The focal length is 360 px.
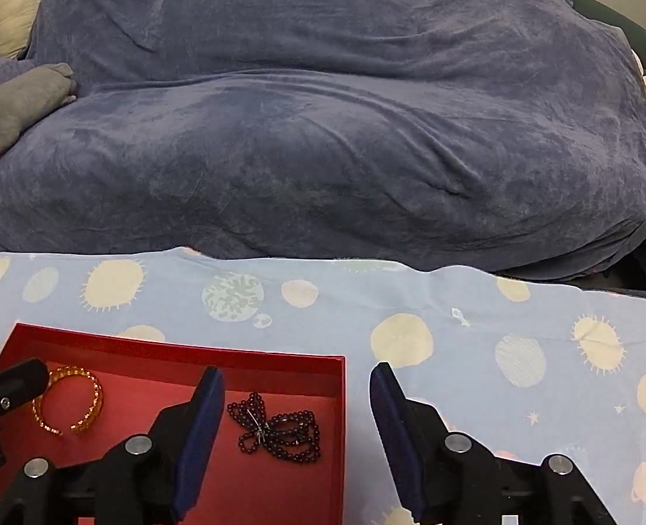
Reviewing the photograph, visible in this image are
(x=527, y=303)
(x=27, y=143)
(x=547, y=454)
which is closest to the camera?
(x=547, y=454)

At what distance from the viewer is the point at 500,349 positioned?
0.824 ft

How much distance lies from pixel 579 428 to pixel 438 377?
125 mm

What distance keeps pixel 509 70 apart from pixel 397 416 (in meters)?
1.06

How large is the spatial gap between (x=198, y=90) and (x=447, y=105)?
61.3 centimetres

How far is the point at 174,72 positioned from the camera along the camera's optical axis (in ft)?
3.07

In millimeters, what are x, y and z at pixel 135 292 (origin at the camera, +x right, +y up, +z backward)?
(-164, -24, -286)

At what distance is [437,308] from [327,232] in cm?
49.8

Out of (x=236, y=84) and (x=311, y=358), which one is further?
(x=236, y=84)

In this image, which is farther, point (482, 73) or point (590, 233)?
point (482, 73)

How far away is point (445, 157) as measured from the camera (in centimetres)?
66.3

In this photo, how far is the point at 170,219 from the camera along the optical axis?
28.83 inches

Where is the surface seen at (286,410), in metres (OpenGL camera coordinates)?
(-0.022, -0.093, -0.215)

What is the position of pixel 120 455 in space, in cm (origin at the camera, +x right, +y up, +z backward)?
(-4.7, -4.4, -6.5)

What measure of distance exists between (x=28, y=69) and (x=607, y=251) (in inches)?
79.97

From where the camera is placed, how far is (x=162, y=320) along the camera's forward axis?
0.27m

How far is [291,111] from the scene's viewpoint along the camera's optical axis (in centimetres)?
69.2

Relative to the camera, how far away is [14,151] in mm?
679

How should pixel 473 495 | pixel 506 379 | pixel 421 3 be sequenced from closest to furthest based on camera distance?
pixel 473 495, pixel 506 379, pixel 421 3

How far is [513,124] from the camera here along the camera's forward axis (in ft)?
2.31

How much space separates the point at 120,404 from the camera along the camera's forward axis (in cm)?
20.7

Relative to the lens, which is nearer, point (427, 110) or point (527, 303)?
point (527, 303)
